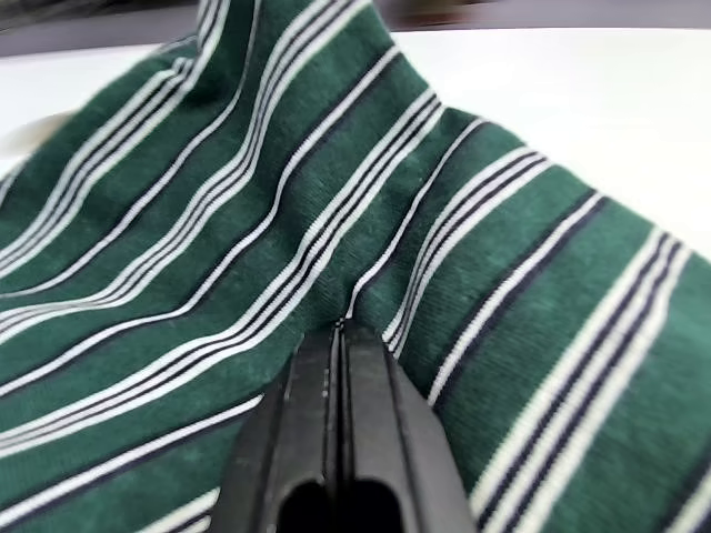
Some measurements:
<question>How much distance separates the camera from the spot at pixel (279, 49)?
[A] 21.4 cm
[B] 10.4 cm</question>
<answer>[B] 10.4 cm</answer>
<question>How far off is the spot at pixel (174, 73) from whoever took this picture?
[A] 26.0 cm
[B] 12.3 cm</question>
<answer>[B] 12.3 cm</answer>
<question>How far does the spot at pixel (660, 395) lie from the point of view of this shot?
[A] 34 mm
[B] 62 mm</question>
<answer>[B] 62 mm</answer>
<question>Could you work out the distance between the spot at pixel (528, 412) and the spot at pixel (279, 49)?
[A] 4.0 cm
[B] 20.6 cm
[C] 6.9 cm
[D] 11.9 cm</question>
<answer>[D] 11.9 cm</answer>
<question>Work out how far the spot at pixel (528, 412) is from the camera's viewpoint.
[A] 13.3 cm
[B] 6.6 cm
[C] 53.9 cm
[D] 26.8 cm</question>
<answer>[B] 6.6 cm</answer>
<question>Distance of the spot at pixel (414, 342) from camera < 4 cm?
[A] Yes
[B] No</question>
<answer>[B] No</answer>
